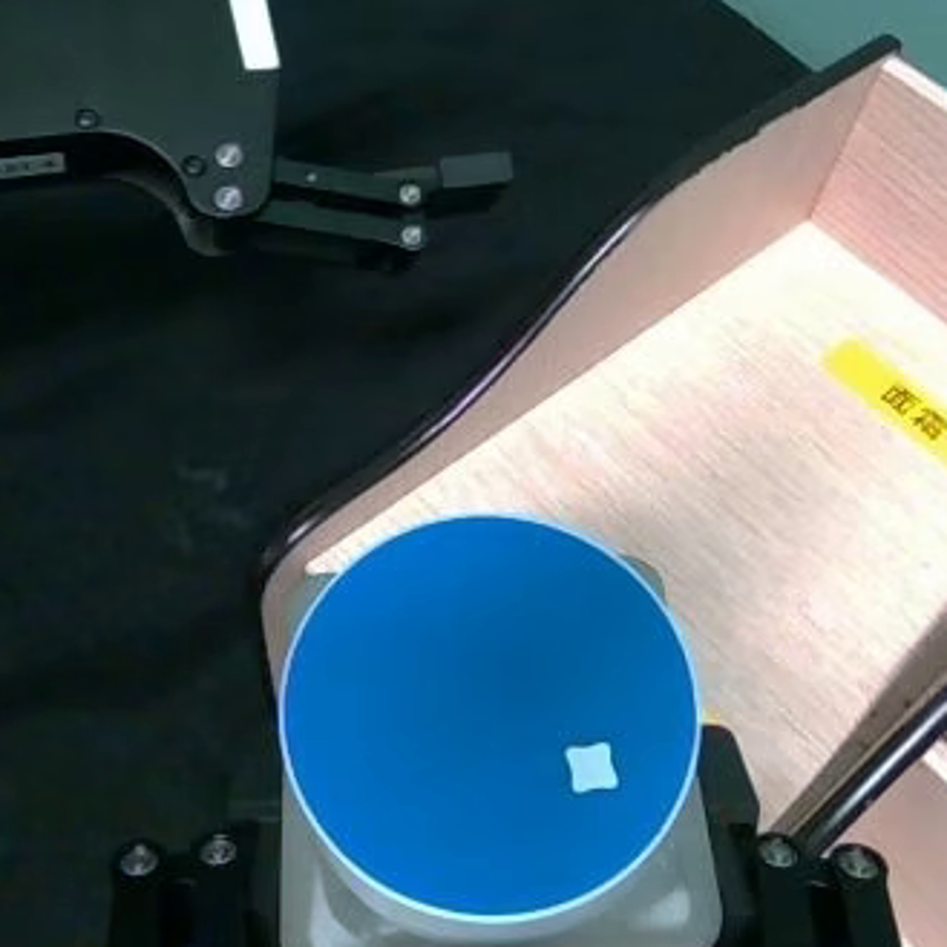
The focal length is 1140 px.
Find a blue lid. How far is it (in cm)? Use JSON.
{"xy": [490, 695], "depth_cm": 12.6}
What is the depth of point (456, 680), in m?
0.13
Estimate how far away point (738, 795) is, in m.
0.14
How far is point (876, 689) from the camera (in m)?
0.24
